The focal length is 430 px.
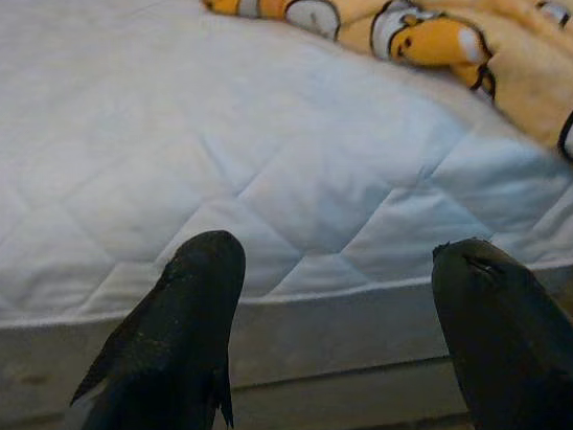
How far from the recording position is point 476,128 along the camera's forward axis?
412 millimetres

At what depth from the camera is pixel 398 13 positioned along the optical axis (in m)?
0.484

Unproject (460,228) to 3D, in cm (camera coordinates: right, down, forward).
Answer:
(17.0, 1.4, 41.0)

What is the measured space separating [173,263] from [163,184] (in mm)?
381

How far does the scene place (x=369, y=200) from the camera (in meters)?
0.410

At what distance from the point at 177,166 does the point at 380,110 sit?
22.2 centimetres

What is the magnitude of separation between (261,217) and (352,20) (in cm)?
27.9

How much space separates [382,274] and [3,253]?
396mm

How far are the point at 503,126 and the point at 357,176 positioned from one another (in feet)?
0.492

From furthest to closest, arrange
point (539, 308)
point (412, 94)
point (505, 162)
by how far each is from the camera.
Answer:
point (412, 94) > point (505, 162) > point (539, 308)

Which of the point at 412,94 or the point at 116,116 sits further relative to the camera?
the point at 116,116

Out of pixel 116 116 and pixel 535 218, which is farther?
pixel 116 116

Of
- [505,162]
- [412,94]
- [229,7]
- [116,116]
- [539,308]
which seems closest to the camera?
[539,308]

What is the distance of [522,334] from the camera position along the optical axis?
0.207ft

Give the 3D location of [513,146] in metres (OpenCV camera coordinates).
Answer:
(0.214, -0.064, 0.394)

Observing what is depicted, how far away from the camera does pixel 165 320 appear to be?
66mm

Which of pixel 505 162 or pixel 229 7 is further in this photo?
pixel 229 7

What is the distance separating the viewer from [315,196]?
41.5cm

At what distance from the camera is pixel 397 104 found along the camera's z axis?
1.473ft

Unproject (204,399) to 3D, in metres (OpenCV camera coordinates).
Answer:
(-0.013, 0.030, 0.070)

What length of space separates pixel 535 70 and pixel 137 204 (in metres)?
0.397

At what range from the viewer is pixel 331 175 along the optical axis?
1.364ft

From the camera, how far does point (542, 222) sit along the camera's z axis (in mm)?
404
